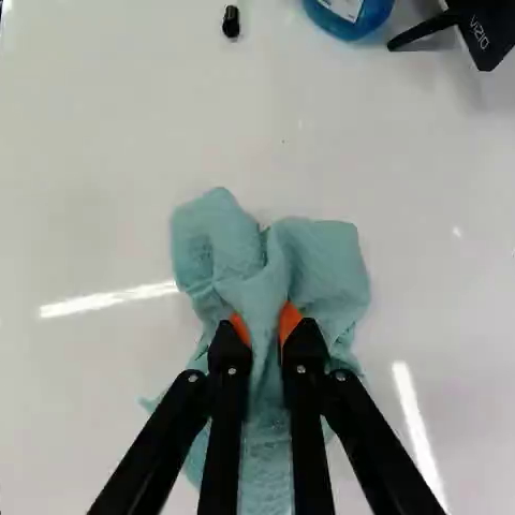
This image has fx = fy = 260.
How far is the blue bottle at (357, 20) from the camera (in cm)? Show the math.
True span ≈ 7.5 cm
Endpoints: (312, 20), (385, 20)
Apparent span = 385 - 312 = 73 px
Depth = focal length · true span / apparent span = 260 · 7.5 / 73 = 26.7 cm
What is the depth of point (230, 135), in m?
0.249
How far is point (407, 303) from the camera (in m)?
0.215
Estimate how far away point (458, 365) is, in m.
0.205
